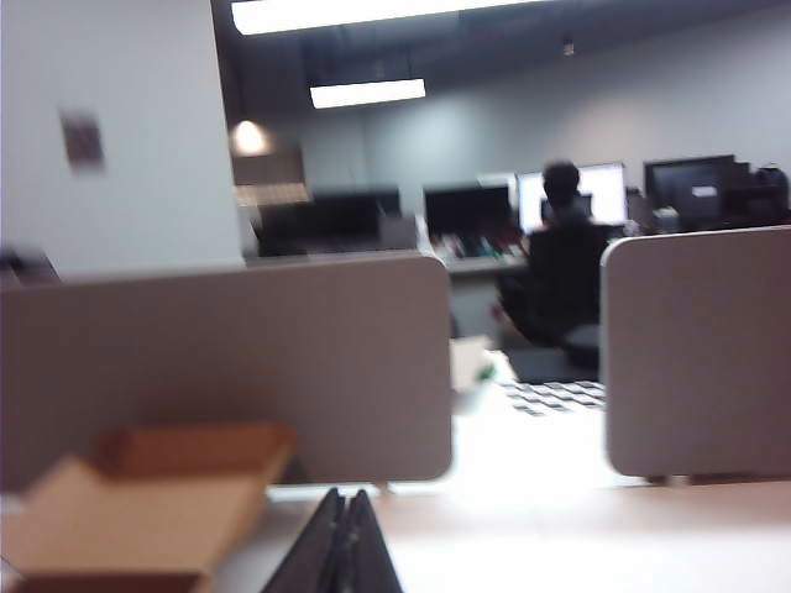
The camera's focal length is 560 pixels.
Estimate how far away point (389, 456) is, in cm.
77.5
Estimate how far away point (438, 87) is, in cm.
504.2
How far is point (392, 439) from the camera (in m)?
0.769
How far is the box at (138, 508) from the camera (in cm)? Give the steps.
True span ≈ 27.0 cm
Edge pixels: (24, 508), (260, 508)
Span in the image = 260 - 24 = 236 px
Distance = focal length · true span / span in the image = 560 · 27.0 / 236 = 64.1 cm
